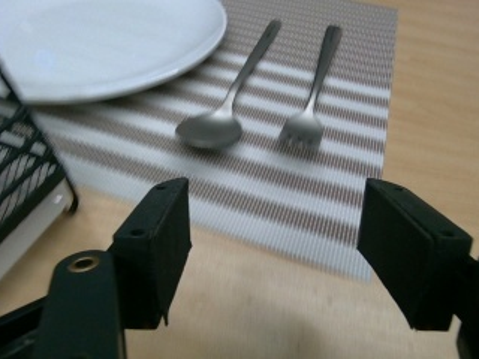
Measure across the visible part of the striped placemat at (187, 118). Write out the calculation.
Real span ≈ 19.0 cm
Edges: (80, 105), (383, 142)
Span in pixels = √((383 − 80)² + (142 − 105)²) = 305 px
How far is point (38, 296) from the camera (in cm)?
13.1
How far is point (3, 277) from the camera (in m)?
0.135
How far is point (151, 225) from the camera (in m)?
0.072
